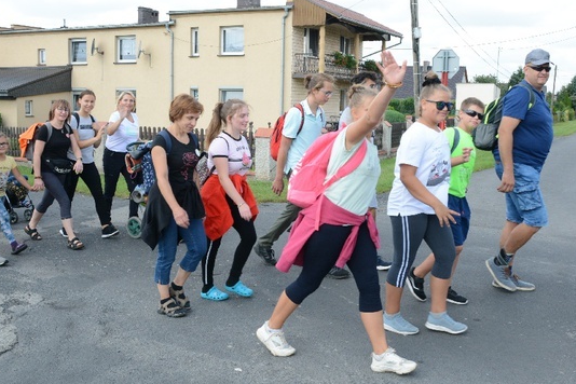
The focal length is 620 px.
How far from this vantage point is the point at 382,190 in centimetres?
1204

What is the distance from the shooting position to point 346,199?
12.5 feet

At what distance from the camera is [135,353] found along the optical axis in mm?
4232

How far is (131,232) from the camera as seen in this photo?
7.50 meters

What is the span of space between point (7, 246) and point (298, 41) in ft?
79.2

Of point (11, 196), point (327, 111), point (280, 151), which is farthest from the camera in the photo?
point (327, 111)

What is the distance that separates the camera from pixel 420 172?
4338 millimetres

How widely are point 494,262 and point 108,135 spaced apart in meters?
4.79

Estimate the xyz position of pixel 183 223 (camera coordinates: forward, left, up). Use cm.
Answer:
(470, 80, -24)

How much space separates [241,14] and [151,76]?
6013 millimetres

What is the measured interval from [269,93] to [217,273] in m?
24.6

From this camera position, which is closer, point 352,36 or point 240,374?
point 240,374

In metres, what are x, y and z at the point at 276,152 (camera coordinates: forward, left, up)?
(6.12, 0.11, 0.39)

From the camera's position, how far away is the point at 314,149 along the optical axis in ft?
13.0

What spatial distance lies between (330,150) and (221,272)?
277 cm

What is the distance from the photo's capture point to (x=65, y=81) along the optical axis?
111ft

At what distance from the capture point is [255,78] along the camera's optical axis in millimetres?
30434

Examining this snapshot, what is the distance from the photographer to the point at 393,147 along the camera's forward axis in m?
21.4

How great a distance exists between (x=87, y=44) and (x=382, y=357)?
109 feet

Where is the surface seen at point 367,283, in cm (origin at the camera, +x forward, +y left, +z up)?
(394, -51, -58)

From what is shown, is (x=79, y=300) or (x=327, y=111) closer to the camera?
(x=79, y=300)

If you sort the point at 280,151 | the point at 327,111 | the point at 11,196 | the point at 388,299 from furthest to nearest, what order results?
1. the point at 327,111
2. the point at 11,196
3. the point at 280,151
4. the point at 388,299

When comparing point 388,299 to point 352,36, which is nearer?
point 388,299
